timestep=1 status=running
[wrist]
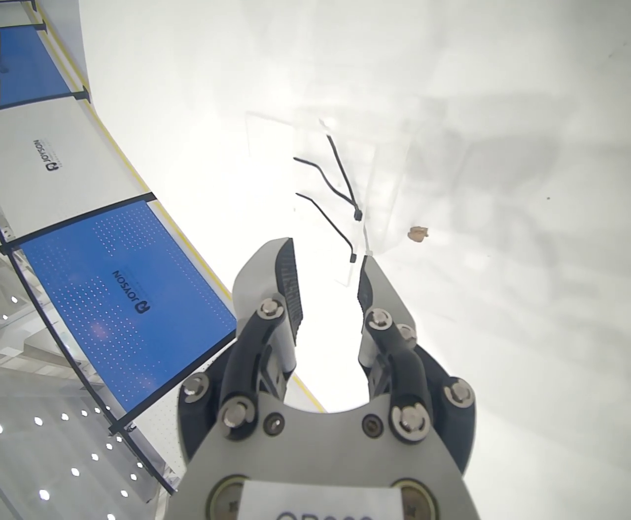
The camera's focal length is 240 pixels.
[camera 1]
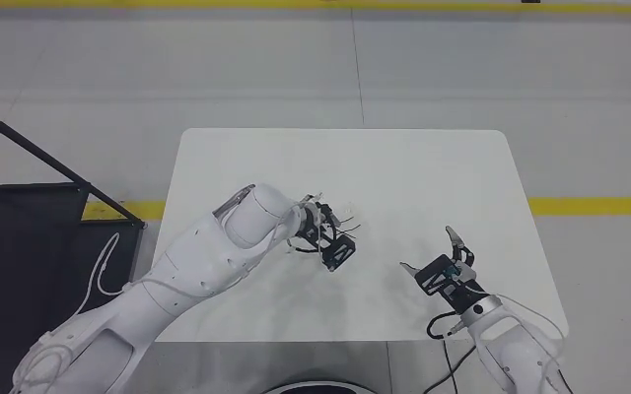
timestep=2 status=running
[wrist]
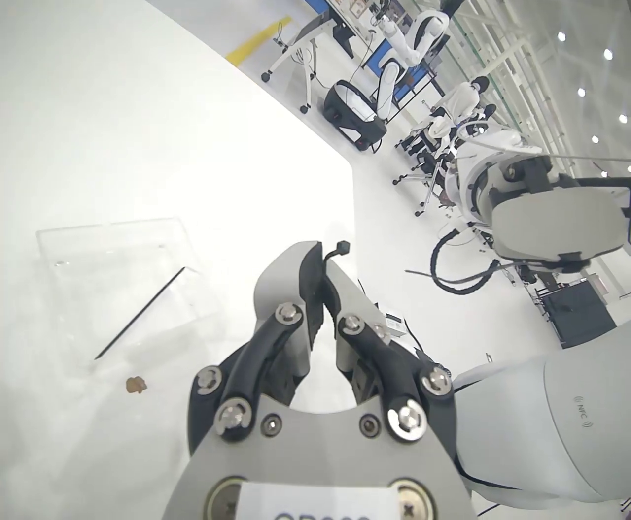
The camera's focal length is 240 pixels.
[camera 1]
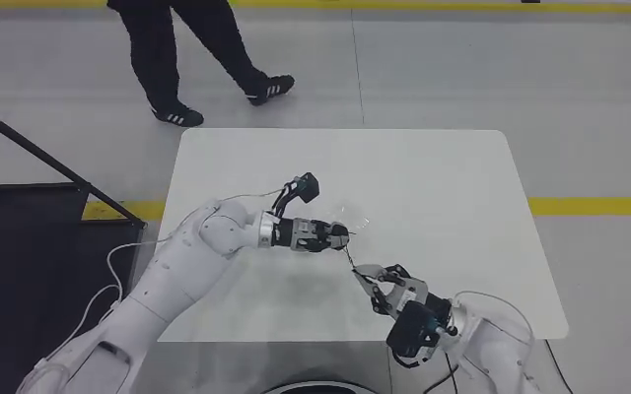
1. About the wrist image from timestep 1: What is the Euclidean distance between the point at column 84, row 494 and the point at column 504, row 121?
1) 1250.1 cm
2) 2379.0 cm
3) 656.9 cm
3) 656.9 cm
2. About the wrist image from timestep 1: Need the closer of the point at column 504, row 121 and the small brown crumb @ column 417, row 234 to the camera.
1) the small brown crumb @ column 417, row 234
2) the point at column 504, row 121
2) the point at column 504, row 121
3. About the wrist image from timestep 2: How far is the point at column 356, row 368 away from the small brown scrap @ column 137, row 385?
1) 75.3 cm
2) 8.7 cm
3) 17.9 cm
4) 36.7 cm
3) 17.9 cm
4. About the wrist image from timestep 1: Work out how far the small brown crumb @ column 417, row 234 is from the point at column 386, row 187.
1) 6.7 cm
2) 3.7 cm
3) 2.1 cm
2) 3.7 cm
